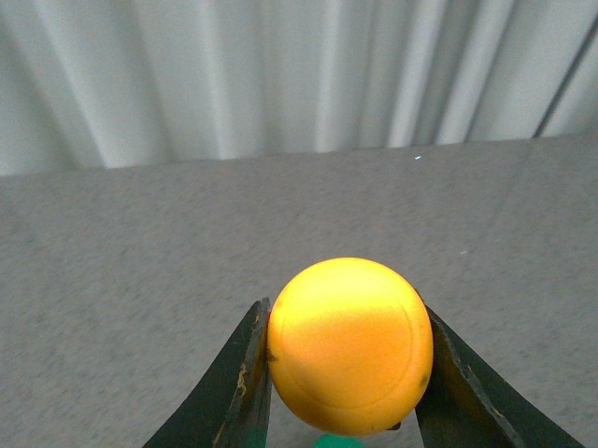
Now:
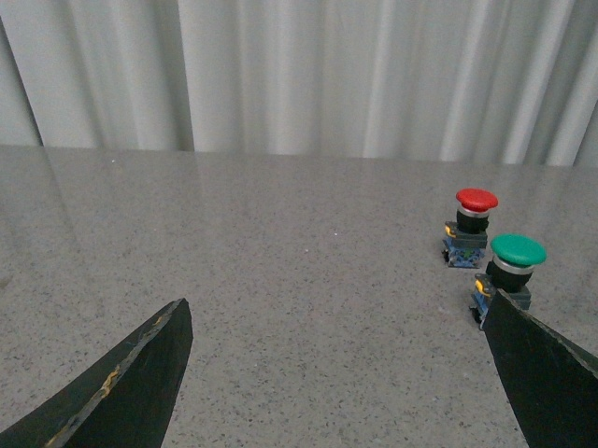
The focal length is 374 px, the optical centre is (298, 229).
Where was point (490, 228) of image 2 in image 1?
hidden
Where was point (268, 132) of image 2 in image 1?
[83, 133]
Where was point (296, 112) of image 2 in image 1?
[112, 107]
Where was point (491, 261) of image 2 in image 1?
out of view
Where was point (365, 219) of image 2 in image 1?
[201, 295]
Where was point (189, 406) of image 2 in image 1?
out of view
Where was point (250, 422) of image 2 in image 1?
out of view
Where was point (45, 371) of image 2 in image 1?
out of view
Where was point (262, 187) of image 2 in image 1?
[72, 239]
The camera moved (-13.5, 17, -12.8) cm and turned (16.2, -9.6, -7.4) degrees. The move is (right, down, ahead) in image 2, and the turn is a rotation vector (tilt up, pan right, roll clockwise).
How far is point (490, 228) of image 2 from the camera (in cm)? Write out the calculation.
In image 1: hidden, so can't triangulate
Estimated depth ~ 46.1 cm
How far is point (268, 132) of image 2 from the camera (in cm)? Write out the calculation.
In image 1: (83, 133)
Lens distortion: small
With the camera's turn undone = (83, 133) rotated by (-16.2, 9.6, 7.4) degrees = (172, 224)
Disparity in x = 172 - 268 = -96 px
Pixels from centre = 172 - 298 = -126 px
Depth = (focal length * move right - pixels from centre * move ahead) / disparity = (374 * (-13.5) - (-126) * (-12.8)) / (-96) = (-5049 - 1612.8) / (-96) = -6661.8 / (-96) = 69.4 cm
